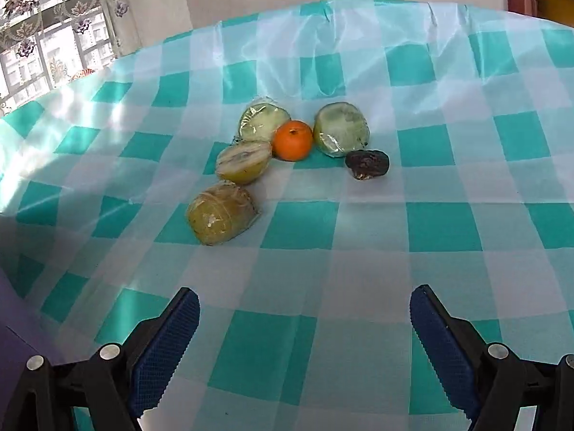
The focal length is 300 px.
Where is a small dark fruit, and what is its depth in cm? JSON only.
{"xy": [368, 164], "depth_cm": 26.7}
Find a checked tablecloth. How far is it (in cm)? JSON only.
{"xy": [448, 230], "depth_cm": 21.5}
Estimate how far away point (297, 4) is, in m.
0.743
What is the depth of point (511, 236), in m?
0.195
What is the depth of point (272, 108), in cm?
33.2
